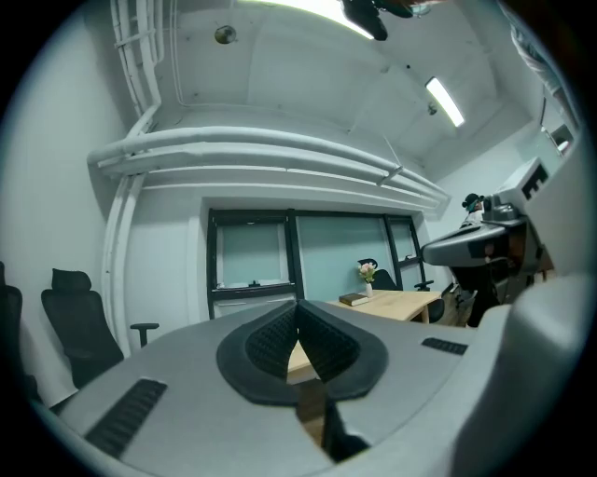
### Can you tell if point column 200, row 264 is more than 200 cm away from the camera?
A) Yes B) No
B) No

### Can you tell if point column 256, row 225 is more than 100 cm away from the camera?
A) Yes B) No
A) Yes

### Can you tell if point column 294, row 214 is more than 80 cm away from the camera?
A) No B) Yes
B) Yes

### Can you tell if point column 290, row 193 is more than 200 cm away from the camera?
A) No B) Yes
A) No

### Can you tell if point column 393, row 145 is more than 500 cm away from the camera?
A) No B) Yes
A) No

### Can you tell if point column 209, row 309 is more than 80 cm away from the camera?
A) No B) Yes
B) Yes

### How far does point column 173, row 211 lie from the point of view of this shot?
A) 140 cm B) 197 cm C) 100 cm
C) 100 cm

